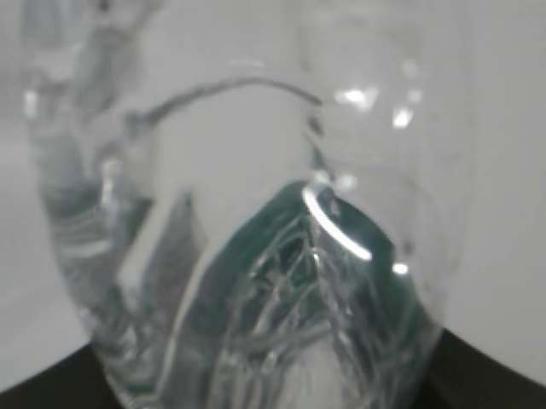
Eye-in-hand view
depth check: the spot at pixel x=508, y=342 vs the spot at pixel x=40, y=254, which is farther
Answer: spot at pixel x=508, y=342
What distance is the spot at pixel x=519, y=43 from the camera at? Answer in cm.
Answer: 35.7
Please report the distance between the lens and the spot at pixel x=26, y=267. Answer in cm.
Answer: 25.4
